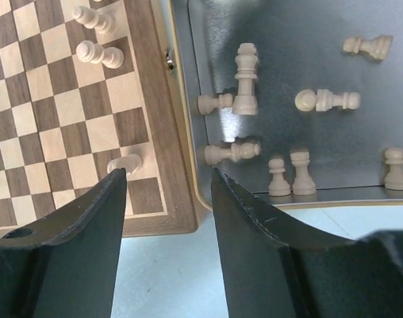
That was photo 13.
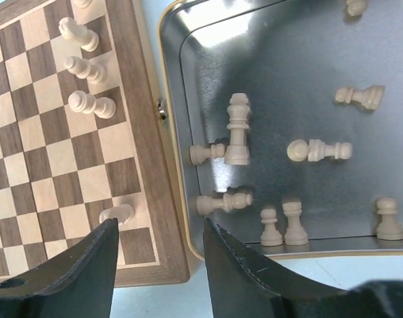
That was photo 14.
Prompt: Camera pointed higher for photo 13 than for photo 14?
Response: no

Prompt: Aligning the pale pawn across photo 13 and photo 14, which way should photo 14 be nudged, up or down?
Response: up

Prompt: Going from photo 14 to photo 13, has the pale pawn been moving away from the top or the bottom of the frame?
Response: the bottom

